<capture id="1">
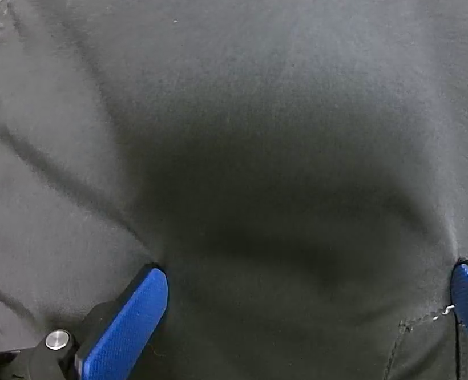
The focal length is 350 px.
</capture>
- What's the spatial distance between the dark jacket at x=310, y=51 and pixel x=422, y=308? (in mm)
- 98 mm.
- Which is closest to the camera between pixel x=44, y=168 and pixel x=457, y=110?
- Pixel x=457, y=110.
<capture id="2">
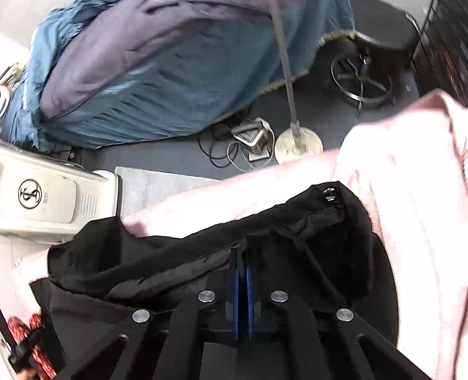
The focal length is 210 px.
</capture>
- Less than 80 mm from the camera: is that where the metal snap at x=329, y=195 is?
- Nope.
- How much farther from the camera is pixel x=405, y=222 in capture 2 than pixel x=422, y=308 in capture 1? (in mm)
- 39 mm.
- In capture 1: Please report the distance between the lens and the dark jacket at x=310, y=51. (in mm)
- 100 mm.
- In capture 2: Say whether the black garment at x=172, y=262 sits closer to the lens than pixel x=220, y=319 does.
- Nope.
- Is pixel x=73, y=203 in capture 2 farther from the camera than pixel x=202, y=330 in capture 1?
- Yep.
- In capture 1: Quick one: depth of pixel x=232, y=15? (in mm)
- 101 mm.
